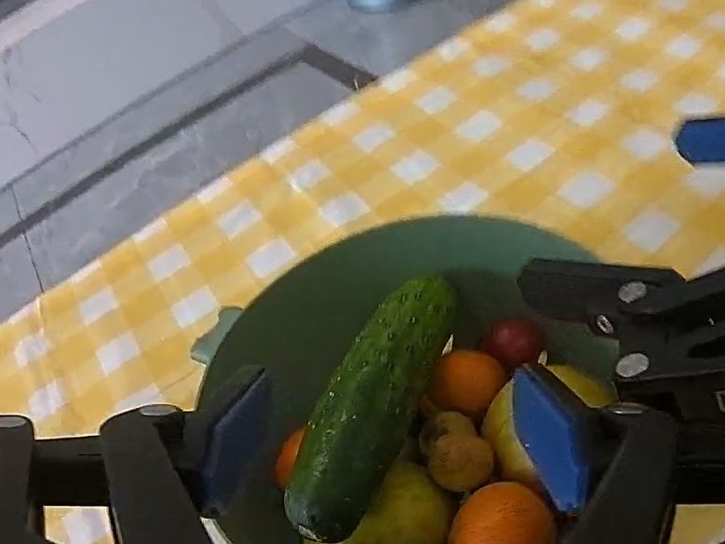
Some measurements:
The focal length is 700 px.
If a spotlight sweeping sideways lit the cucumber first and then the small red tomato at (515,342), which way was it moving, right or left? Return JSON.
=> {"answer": "right"}
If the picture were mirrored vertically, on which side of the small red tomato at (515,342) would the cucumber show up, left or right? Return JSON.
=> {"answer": "left"}
